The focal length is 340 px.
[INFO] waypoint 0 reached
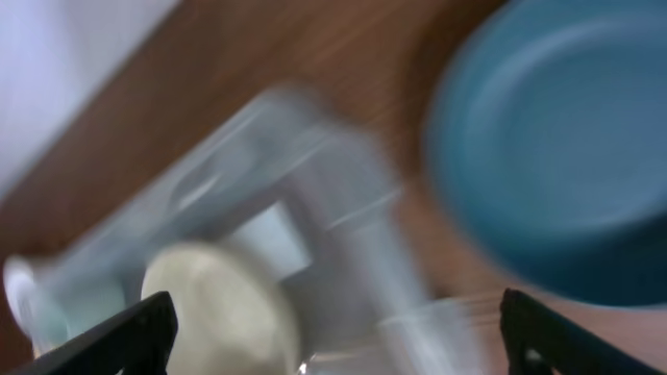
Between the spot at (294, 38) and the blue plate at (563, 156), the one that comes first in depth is the blue plate at (563, 156).
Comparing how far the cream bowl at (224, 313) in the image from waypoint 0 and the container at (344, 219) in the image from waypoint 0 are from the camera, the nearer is the container.
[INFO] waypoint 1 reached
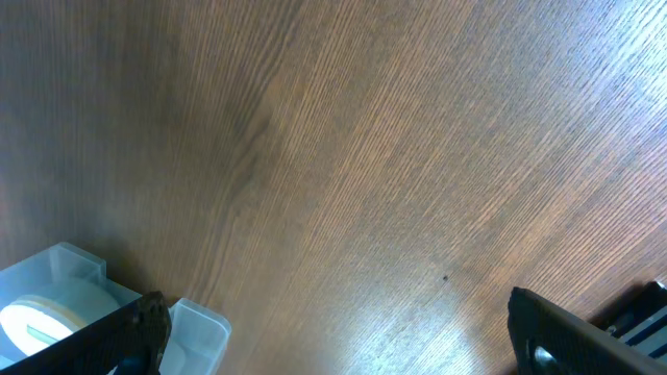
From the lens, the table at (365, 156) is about 27 centimetres away.
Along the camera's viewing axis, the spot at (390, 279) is 31 centimetres out.
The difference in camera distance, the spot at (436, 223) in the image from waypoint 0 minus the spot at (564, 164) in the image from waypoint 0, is 5 centimetres.
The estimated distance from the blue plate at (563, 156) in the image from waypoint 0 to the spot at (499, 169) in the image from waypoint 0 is 4 centimetres.
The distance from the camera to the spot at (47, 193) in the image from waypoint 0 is 55 centimetres.
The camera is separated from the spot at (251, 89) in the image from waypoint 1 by 27 centimetres.
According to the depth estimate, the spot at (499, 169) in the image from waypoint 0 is 26 centimetres from the camera.
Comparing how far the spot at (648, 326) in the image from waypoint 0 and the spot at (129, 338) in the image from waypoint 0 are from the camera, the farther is the spot at (648, 326) in the image from waypoint 0.
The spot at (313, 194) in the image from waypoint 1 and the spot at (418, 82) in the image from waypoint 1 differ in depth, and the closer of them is the spot at (418, 82) in the image from waypoint 1.
